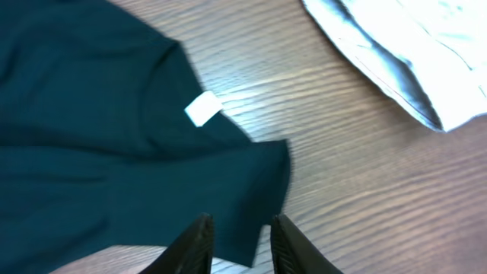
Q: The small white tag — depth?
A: 29.7 cm
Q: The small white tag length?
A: 4.0 cm
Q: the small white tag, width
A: 2.9 cm
